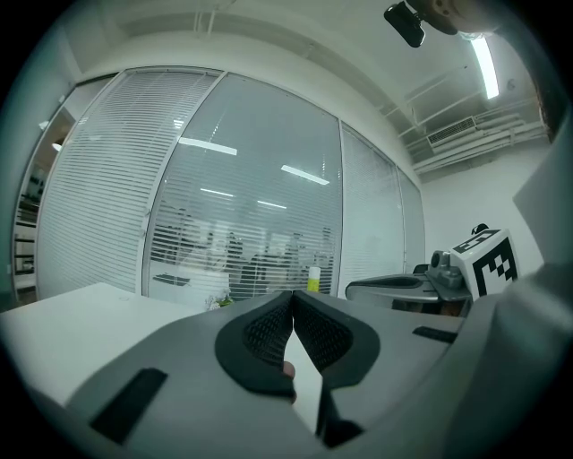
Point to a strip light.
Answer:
(485, 65)

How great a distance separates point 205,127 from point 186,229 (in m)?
0.556

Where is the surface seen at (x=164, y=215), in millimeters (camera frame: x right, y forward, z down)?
(-542, 470, -50)

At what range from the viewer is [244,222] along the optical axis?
24.49 inches

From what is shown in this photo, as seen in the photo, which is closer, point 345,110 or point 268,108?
point 268,108

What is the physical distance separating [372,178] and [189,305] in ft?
5.366

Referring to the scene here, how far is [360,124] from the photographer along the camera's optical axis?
1.240m

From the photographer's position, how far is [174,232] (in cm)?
48.4

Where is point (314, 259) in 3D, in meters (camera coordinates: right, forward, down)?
(0.154, 0.755, 0.187)

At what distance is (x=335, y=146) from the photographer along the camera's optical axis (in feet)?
3.158

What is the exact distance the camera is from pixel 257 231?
642 millimetres

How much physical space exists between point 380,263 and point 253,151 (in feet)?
4.242

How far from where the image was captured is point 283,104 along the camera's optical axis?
2.664ft

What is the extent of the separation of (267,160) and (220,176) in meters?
0.269

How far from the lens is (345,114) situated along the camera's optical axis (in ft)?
3.715

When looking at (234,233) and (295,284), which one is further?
(295,284)

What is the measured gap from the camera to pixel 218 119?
60.5 cm

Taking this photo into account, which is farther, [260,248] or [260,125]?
[260,125]
